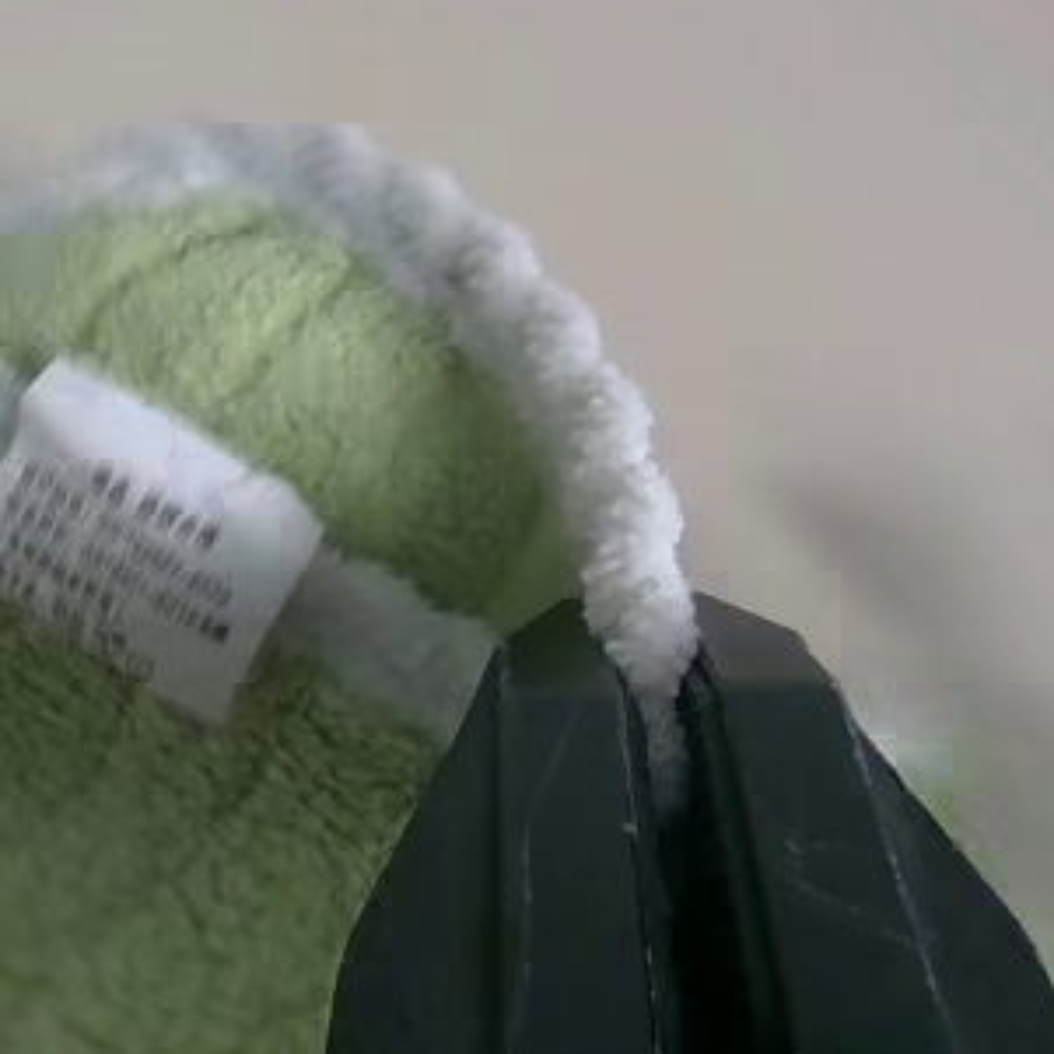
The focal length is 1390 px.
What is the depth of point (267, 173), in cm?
11.6
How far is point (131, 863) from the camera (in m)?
0.10
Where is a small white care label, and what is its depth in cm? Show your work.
Position in the image: (120, 523)
Endpoints: (2, 465), (276, 615)
Span in pixels = sqrt((276 - 2)^2 + (615 - 465)^2) = 312 px
Physical span: about 2.3 cm
Distance = focal length * physical span / span in pixels = 1390 * 2.3 / 312 = 10.2 cm
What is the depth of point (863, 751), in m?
0.07
